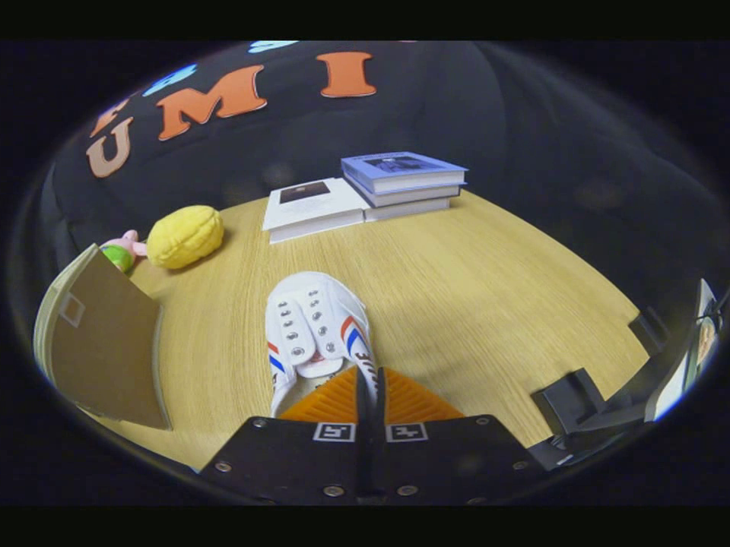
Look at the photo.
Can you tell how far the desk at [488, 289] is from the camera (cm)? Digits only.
24.8
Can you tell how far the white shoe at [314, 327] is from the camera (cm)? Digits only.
17.0
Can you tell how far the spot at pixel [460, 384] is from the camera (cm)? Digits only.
16.8
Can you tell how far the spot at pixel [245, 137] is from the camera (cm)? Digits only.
61.9
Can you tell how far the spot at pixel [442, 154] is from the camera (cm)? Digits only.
79.8
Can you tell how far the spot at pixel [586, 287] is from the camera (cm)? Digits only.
22.2
